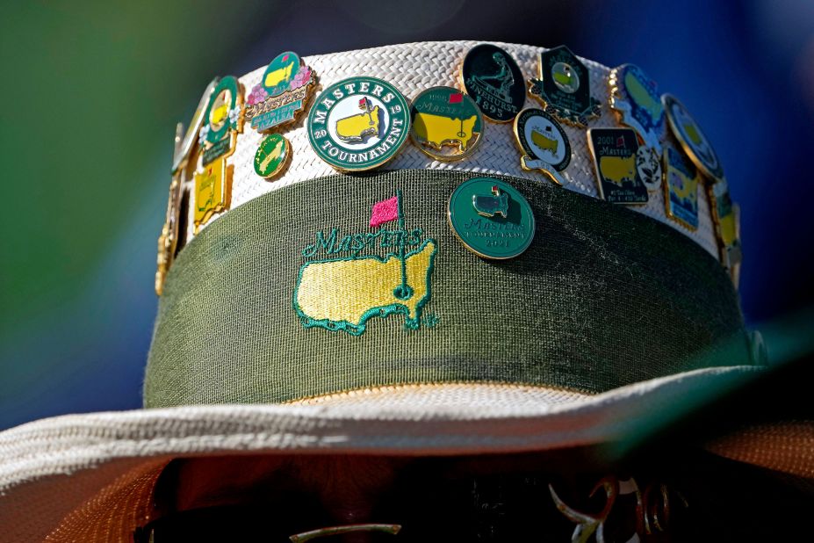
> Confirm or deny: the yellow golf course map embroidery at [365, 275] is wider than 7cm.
No
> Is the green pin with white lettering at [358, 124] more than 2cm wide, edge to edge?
Yes
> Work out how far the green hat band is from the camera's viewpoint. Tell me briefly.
In this image, the depth of the green hat band is roughly 42.8cm.
